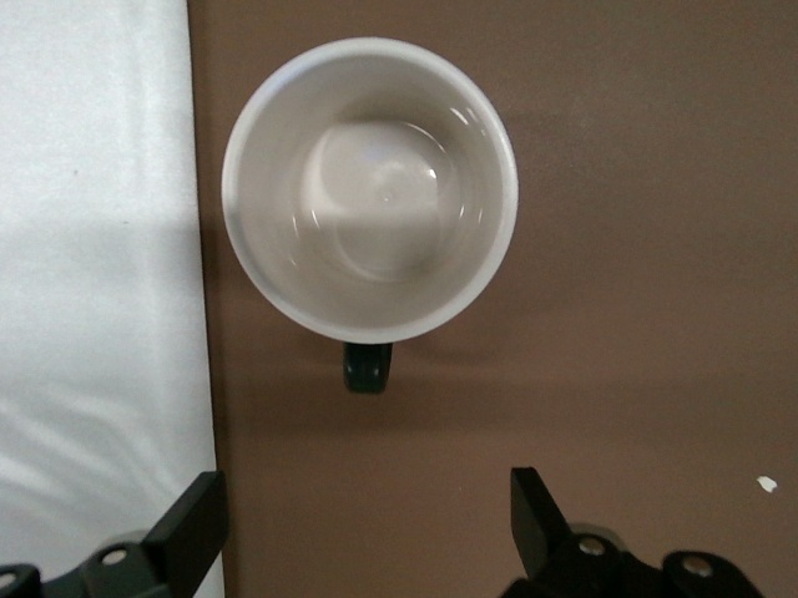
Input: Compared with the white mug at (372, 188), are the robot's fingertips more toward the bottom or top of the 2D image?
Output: bottom
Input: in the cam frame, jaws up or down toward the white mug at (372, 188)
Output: up
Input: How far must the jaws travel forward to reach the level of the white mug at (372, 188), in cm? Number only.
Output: 8.7
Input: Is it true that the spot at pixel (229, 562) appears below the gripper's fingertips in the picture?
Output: yes
